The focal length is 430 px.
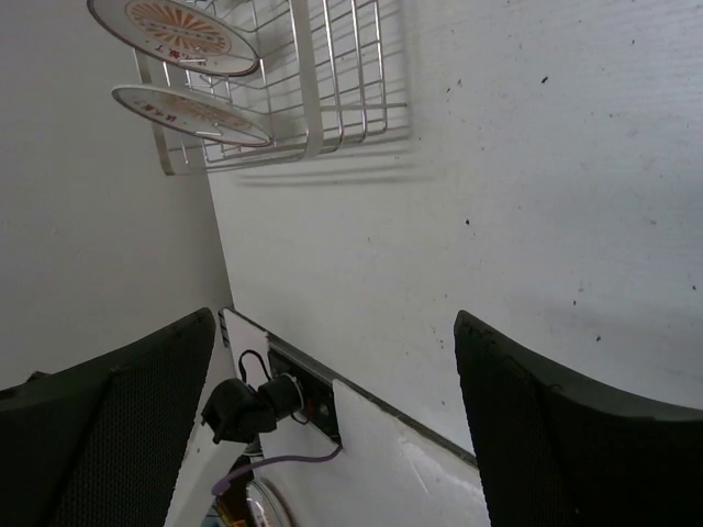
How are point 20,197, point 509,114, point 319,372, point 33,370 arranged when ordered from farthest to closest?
point 33,370 → point 20,197 → point 319,372 → point 509,114

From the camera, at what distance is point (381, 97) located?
0.380 meters

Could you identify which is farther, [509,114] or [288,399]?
[288,399]

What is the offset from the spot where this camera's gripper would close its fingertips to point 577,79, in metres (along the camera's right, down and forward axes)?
(0.141, -0.131, 0.106)

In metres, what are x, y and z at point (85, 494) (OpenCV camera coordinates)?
(-0.049, 0.041, 0.077)

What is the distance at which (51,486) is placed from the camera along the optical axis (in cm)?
6.9

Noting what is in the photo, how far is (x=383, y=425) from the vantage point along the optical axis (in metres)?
0.528

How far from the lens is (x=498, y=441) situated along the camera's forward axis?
0.344 feet

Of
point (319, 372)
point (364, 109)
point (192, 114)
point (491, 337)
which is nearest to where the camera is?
point (491, 337)

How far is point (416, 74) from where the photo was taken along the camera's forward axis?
1.141 ft

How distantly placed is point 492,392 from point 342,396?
508 mm

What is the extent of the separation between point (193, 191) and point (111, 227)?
6.53 inches

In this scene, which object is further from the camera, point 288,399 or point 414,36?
point 288,399

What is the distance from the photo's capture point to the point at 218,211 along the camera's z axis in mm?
792

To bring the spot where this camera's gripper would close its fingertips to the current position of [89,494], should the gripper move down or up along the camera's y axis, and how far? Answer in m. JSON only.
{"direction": "down", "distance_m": 0.025}

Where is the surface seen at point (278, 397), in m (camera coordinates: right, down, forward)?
(-0.112, 0.195, 0.654)

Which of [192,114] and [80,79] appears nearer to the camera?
[192,114]

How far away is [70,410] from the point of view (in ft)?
0.239

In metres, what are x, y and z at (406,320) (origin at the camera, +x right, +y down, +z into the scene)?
(0.057, 0.052, 0.445)

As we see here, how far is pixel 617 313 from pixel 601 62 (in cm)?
15.3

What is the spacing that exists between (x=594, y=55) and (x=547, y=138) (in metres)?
0.052

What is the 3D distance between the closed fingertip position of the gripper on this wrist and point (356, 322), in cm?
37.6

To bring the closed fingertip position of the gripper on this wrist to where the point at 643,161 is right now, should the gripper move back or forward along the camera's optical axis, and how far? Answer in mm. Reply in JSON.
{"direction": "forward", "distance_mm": 91}

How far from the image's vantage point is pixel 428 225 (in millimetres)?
384

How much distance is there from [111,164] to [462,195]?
670mm

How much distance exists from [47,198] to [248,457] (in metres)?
0.697

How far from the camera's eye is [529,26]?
26.9cm
